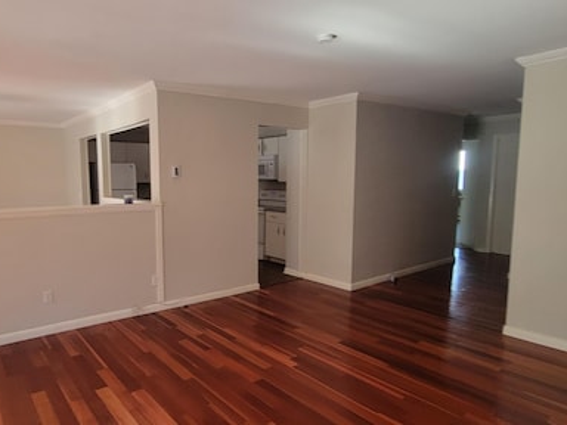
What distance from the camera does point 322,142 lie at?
511cm

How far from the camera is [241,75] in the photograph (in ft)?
11.8

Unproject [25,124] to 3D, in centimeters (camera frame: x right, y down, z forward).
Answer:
(-416, -143, 595)

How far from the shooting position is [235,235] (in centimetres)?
453

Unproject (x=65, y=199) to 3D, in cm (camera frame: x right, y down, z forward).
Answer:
(-376, -22, 646)

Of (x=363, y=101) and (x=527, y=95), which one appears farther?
(x=363, y=101)

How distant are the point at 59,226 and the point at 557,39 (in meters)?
3.97

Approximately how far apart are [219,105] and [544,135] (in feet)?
9.17

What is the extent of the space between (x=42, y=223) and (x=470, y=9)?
3.36 m

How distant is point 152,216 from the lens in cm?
387

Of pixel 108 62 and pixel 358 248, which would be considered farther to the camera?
pixel 358 248

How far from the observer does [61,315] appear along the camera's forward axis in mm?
3344

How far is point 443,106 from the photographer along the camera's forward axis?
5.73 metres

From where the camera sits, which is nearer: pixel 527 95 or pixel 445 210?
pixel 527 95

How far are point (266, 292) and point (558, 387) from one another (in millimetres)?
2634

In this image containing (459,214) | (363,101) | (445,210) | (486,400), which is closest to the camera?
(486,400)

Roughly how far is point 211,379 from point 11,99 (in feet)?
12.7

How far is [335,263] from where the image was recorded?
200 inches

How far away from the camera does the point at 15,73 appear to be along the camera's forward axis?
10.2 ft

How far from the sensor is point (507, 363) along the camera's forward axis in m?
3.22

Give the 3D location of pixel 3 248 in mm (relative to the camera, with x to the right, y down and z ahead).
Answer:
(-2285, 298, 2976)

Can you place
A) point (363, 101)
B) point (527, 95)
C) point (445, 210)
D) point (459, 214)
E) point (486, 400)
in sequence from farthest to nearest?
point (459, 214)
point (445, 210)
point (363, 101)
point (527, 95)
point (486, 400)

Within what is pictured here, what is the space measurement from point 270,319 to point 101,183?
3.11 metres
